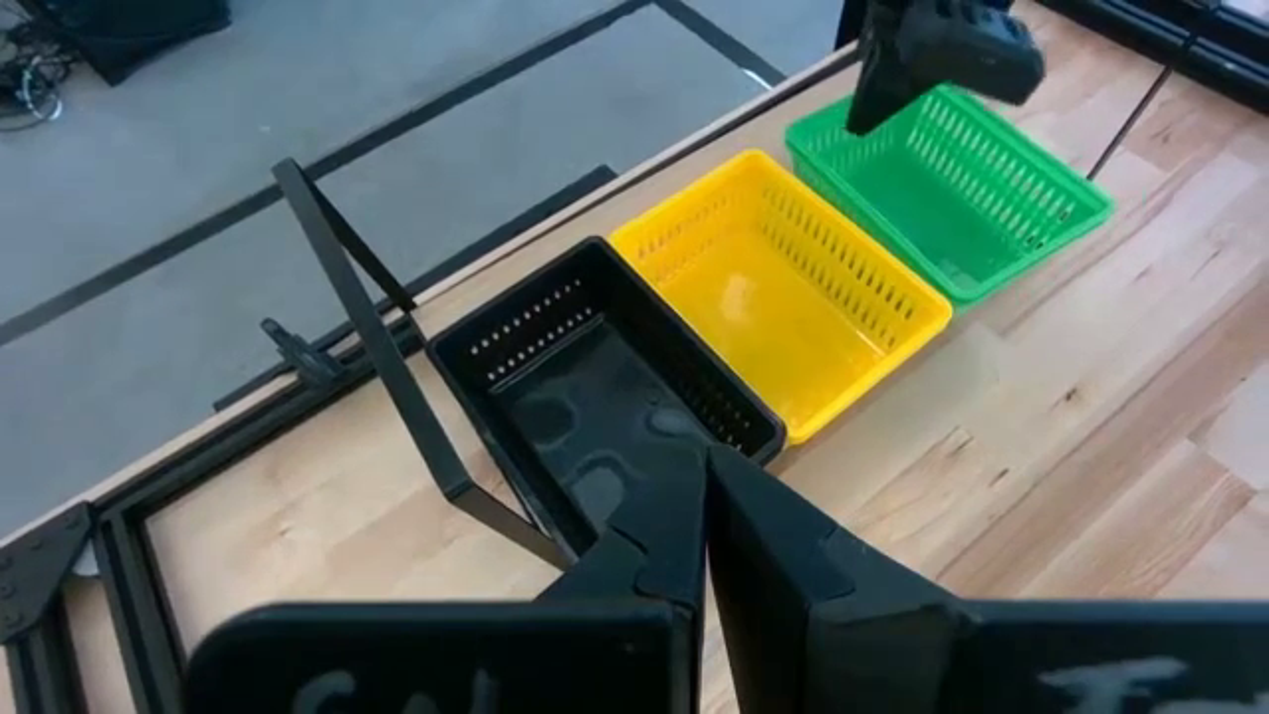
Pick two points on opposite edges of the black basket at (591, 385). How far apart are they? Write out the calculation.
Real size ≈ 12.2 cm
Edge pixels: (499, 462), (696, 337)
Apparent size = √((696 - 499)² + (462 - 337)²) = 233 px
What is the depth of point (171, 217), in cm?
177.7
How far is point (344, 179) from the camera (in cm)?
178.6
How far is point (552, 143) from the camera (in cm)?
177.7
